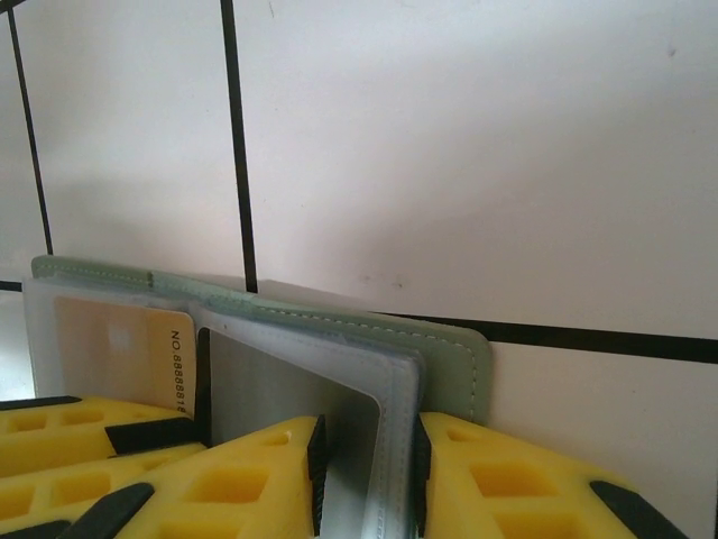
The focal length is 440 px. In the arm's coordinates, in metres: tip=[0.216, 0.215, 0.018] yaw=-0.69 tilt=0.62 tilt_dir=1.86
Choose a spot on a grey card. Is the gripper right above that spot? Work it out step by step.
Grey card: at (268, 387)
Going straight down, the gripper lands at: (370, 435)
Gap right in the picture ~ -0.031 m
Gap up in the picture ~ 0.004 m
Picture right, in the arm's axes = (cos(yaw), sin(yaw)) = (cos(-0.69), sin(-0.69)) = (0.771, -0.637)
Picture up, in the arm's axes = (-sin(yaw), cos(yaw)) = (0.637, 0.771)
Move = gap right * picture right + gap up * picture up = -0.031 * (0.771, -0.637) + 0.004 * (0.637, 0.771) = (-0.021, 0.023) m
Goal = tip + move = (0.216, 0.215) + (-0.021, 0.023) = (0.195, 0.238) m
Distance to move = sqrt((-0.021)**2 + 0.023**2) = 0.031 m
Lined up (within 0.02 m)? 0.031 >= 0.02, so no
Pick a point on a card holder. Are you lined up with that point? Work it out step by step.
Card holder: at (449, 359)
Going straight down, the gripper lands at: (370, 435)
Gap right in the picture ~ 0.014 m
Gap up in the picture ~ 0.016 m
Picture right, in the arm's axes = (cos(yaw), sin(yaw)) = (cos(-0.69), sin(-0.69)) = (0.771, -0.637)
Picture up, in the arm's axes = (-sin(yaw), cos(yaw)) = (0.637, 0.771)
Move = gap right * picture right + gap up * picture up = 0.014 * (0.771, -0.637) + 0.016 * (0.637, 0.771) = (0.021, 0.003) m
Goal = tip + move = (0.216, 0.215) + (0.021, 0.003) = (0.237, 0.218) m
Distance to move = sqrt(0.021**2 + 0.003**2) = 0.021 m
Lined up (within 0.02 m)? 0.021 >= 0.02, so no
